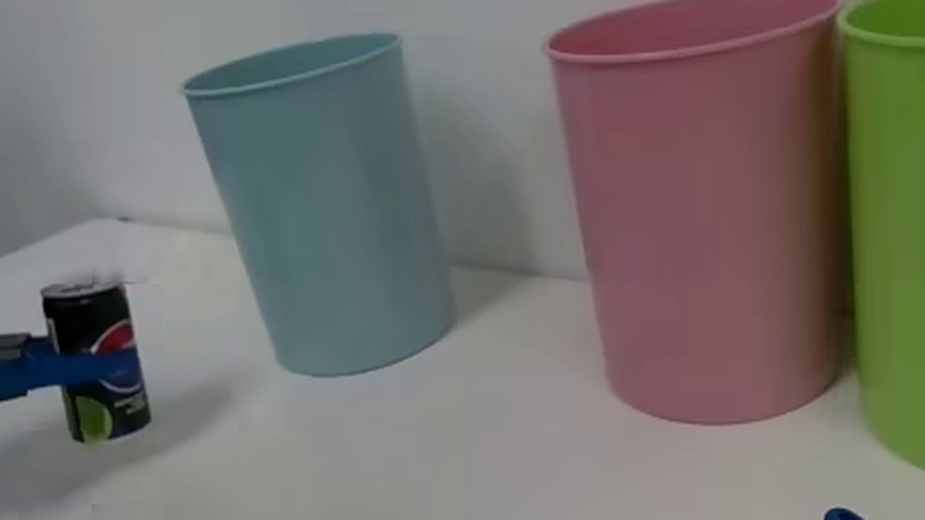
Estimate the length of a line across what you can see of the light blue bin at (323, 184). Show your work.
Physical size ≈ 13.8 cm
Edge pixels: (234, 230), (426, 185)
Size in pixels = √((426 − 234)² + (230 − 185)²) = 197 px
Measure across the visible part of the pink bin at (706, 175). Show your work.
Physical size ≈ 13.4 cm
Edge pixels: (582, 224), (839, 194)
Size in pixels = √((839 − 582)² + (224 − 194)²) = 259 px
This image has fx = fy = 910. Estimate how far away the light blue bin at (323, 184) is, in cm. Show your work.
Distance from the camera = focal length × physical size ÷ size in pixels = 910 × 13.8 ÷ 197 = 63.7 cm
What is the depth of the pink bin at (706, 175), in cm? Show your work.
Distance from the camera = focal length × physical size ÷ size in pixels = 910 × 13.4 ÷ 259 = 47.1 cm
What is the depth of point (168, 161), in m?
0.998
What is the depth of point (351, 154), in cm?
58.5
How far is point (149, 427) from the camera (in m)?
0.637
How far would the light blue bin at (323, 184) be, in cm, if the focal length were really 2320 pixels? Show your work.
Distance from the camera = focal length × physical size ÷ size in pixels = 2320 × 13.8 ÷ 197 = 162.5 cm
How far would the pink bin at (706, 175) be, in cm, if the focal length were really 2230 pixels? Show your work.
Distance from the camera = focal length × physical size ÷ size in pixels = 2230 × 13.4 ÷ 259 = 115.4 cm
